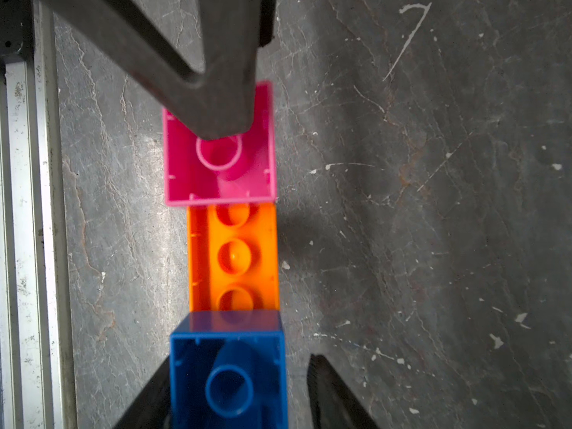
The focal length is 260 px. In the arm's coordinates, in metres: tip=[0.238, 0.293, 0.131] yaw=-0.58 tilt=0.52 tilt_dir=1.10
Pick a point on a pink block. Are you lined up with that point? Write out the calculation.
Pink block: pixel (220, 171)
Where the gripper would land: (261, 291)
Error right in the picture ≈ -0.009 m
Error up in the picture ≈ 0.062 m
Picture right, in the arm's axes = (cos(yaw), sin(yaw)) = (cos(-0.58), sin(-0.58)) = (0.836, -0.548)
Picture up, in the arm's axes = (-sin(yaw), cos(yaw)) = (0.548, 0.836)
Move = error right * picture right + error up * picture up = -0.009 * (0.836, -0.548) + 0.062 * (0.548, 0.836) = (0.026, 0.057) m
Target = tip + move = (0.238, 0.293) + (0.026, 0.057) = (0.264, 0.350) m
Length of the move = sqrt(0.026^2 + 0.057^2) = 0.063 m
Lined up (within 0.02 m)? 0.063 >= 0.02, so no
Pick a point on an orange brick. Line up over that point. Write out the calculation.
Orange brick: pixel (233, 245)
Where the gripper would land: (261, 291)
Error right in the picture ≈ -0.007 m
Error up in the picture ≈ 0.041 m
Picture right, in the arm's axes = (cos(yaw), sin(yaw)) = (cos(-0.58), sin(-0.58)) = (0.836, -0.548)
Picture up, in the arm's axes = (-sin(yaw), cos(yaw)) = (0.548, 0.836)
Move = error right * picture right + error up * picture up = -0.007 * (0.836, -0.548) + 0.041 * (0.548, 0.836) = (0.017, 0.038) m
Target = tip + move = (0.238, 0.293) + (0.017, 0.038) = (0.255, 0.331) m
Length of the move = sqrt(0.017^2 + 0.038^2) = 0.042 m
Already lined up (within 0.02 m)? 0.042 >= 0.02, so no
